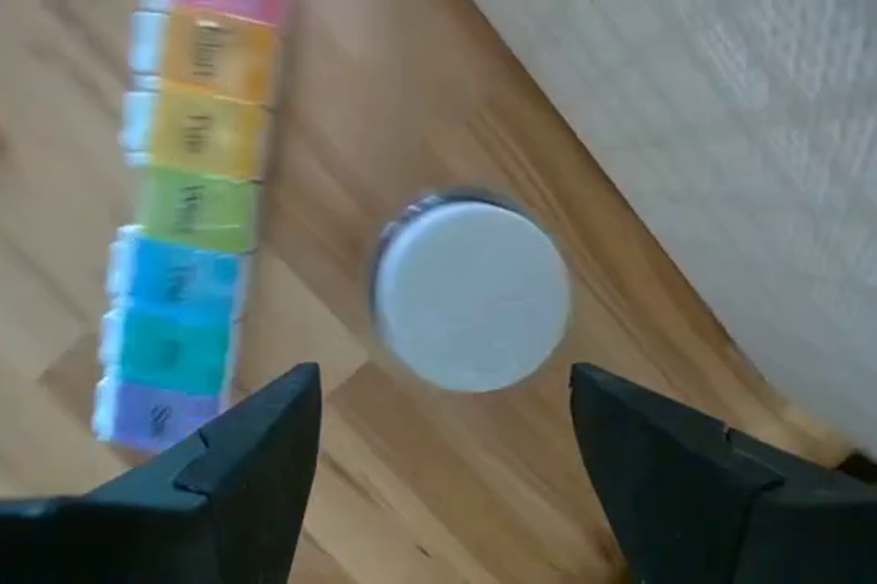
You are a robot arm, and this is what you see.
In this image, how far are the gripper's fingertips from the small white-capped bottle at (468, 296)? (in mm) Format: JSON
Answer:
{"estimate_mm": 36}
